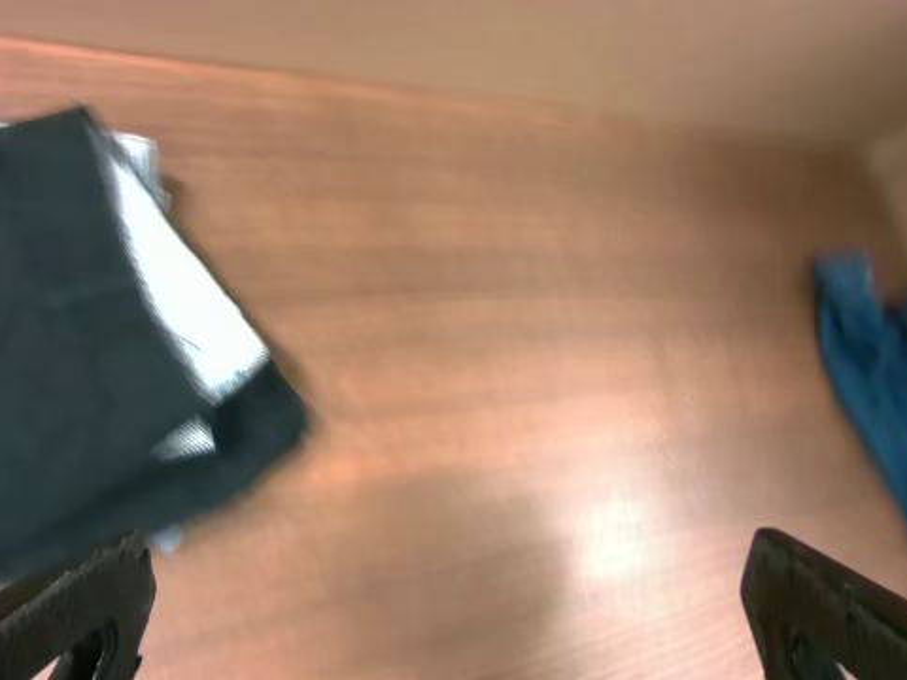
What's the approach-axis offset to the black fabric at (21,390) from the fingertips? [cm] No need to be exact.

18 cm

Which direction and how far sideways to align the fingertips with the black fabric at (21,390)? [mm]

210 mm left

